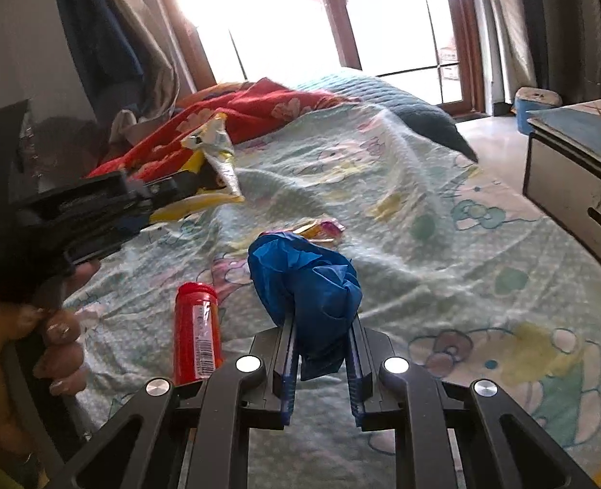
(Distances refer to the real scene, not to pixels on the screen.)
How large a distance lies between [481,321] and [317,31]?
1.686 meters

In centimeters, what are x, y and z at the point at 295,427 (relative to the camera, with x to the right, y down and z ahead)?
(-0.4, 9.5, 13.3)

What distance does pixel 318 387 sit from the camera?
14.8 centimetres

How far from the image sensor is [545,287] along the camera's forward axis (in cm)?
13.7

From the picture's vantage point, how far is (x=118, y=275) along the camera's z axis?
29.1 cm

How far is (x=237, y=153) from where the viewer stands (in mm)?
442

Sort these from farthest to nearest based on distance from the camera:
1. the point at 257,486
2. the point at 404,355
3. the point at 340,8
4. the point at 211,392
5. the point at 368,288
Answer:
the point at 340,8 → the point at 368,288 → the point at 404,355 → the point at 257,486 → the point at 211,392

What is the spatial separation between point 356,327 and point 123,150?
4.399ft

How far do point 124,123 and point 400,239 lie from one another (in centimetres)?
122.2

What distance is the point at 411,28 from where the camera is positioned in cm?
131.9

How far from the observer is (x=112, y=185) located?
0.390 feet

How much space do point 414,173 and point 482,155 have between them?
1.410 m

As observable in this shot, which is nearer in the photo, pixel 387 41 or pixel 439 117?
pixel 439 117

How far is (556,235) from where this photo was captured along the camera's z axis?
0.519 feet

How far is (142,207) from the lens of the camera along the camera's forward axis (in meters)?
0.160

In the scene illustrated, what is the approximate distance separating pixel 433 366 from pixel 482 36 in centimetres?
199.0

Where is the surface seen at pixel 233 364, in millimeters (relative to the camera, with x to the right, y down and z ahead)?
(-19, 34, 79)

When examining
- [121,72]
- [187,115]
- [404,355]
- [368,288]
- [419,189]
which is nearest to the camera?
[404,355]

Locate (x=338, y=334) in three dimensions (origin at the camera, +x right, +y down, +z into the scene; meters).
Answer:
(0.013, 0.031, 0.097)

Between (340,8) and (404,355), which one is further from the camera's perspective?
(340,8)

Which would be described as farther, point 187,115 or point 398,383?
point 187,115

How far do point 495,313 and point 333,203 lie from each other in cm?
17.2

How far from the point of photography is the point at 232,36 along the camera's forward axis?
126.5cm
